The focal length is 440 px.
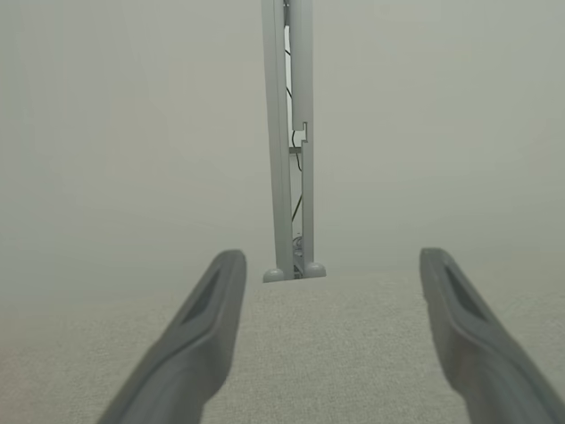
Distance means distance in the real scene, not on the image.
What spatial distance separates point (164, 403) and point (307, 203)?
689mm

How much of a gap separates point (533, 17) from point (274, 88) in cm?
44.2

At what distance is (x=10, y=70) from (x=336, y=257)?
1.851ft

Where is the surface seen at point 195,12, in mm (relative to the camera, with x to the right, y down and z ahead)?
(-119, -280, 642)

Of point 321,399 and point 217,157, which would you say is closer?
point 321,399

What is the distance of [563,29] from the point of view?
2.239ft

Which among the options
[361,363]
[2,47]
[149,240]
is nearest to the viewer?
[361,363]

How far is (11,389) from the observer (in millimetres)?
327

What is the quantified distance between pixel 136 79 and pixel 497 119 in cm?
58.6

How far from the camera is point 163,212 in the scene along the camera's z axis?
727 millimetres

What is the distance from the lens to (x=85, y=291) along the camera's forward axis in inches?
29.78

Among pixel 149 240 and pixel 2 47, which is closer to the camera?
pixel 2 47

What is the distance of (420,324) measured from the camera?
1.213 ft

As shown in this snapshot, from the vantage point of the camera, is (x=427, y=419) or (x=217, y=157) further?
(x=217, y=157)

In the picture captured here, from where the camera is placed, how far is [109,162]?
695 mm

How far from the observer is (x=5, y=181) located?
27.22 inches

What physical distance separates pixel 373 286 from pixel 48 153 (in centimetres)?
51.9

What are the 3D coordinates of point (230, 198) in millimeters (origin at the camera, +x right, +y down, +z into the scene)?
(-82, -21, 730)

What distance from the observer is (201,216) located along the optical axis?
73.5 centimetres

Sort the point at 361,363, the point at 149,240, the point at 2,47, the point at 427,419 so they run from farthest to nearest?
the point at 149,240, the point at 2,47, the point at 361,363, the point at 427,419

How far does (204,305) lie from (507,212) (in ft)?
2.696

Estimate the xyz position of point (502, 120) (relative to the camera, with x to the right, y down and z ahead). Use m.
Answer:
(0.386, -0.161, 0.727)

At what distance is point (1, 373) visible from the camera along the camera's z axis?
13.71 inches
